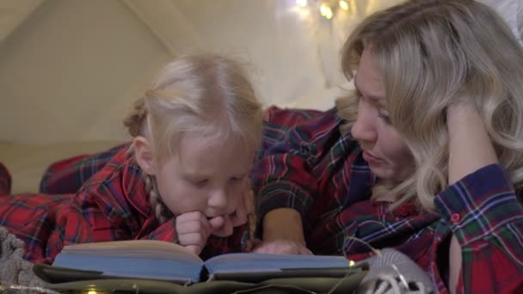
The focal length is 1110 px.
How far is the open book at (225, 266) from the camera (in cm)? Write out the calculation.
Opposite edges: (36, 266), (354, 264)
Physical size: about 32.1 cm
Size in pixels = sqrt((354 - 36)^2 + (266 - 264)^2) = 318 px
Depth = focal length * physical size / size in pixels = 1110 * 32.1 / 318 = 112.0 cm
